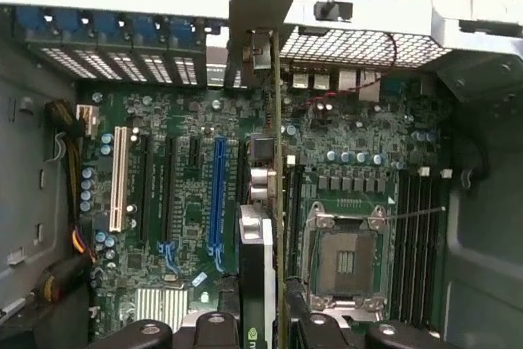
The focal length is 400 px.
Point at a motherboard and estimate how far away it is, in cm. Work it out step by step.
Position in the image: (175, 155)
Endpoints: (81, 211), (440, 193)
Span in pixels = sqrt((440 - 81)^2 + (211 - 193)^2) = 359 px
True span: about 31.0 cm
Distance = focal length * true span / span in pixels = 400 * 31.0 / 359 = 34.5 cm
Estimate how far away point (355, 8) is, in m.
0.193
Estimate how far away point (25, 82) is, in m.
0.243
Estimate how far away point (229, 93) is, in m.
0.339
